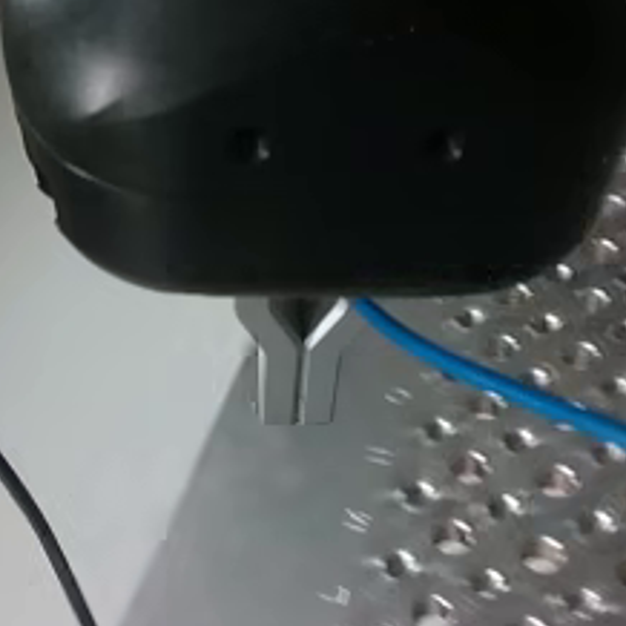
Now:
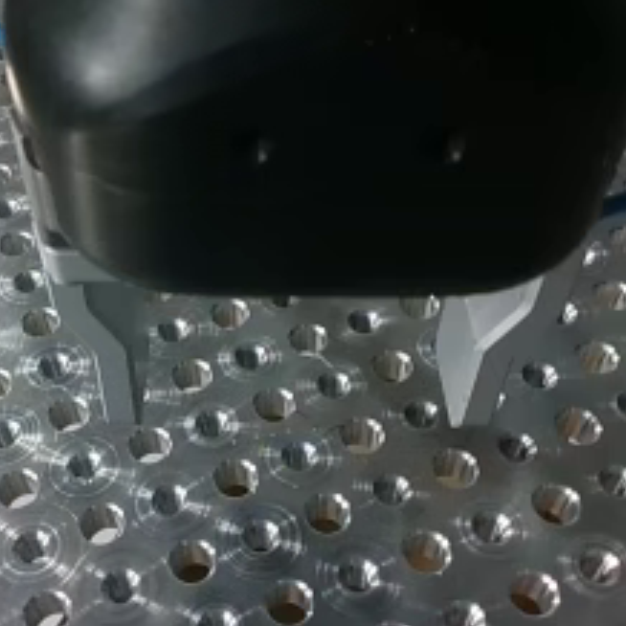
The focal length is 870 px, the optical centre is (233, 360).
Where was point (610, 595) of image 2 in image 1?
out of view
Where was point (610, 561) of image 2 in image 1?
out of view
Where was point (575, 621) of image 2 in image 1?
out of view
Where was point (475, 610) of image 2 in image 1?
out of view
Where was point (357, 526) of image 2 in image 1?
out of view
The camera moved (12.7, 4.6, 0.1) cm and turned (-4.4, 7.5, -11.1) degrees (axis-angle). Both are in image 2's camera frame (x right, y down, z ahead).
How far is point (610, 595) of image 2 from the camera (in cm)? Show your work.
Match in image 1: out of view, so can't triangulate
Depth by eye ≈ 16.1 cm
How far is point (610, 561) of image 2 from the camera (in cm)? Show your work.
Match in image 1: out of view, so can't triangulate
Depth by eye ≈ 16.5 cm
